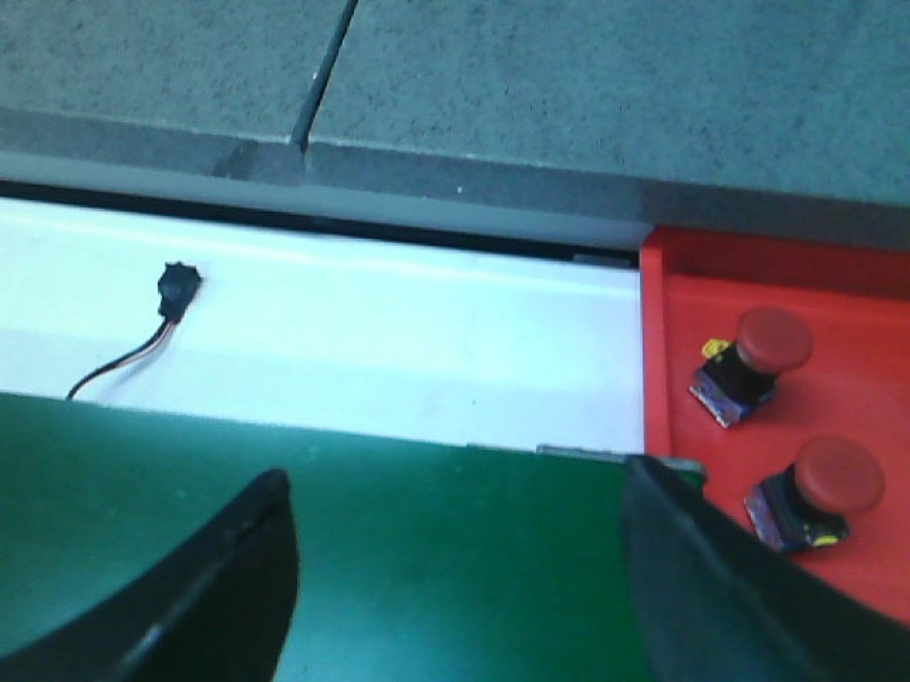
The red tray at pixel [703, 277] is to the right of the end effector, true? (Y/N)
Y

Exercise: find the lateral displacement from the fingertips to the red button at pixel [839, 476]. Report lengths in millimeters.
169 millimeters to the right

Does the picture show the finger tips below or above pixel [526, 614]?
above

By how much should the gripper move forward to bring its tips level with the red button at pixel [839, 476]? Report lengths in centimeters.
17.4 centimeters

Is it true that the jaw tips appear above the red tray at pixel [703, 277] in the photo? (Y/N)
N

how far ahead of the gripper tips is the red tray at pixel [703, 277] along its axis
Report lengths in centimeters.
35.2 centimeters

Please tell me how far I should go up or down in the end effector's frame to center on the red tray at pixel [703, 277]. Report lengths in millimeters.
64 millimeters down

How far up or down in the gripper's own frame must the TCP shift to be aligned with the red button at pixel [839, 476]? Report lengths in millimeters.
103 millimeters down

